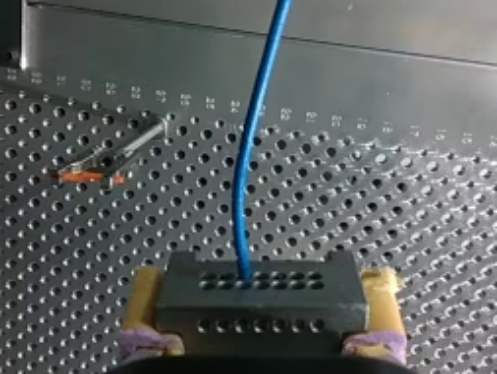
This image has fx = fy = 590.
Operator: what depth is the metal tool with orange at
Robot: It's roughly 35.9 cm from the lens.
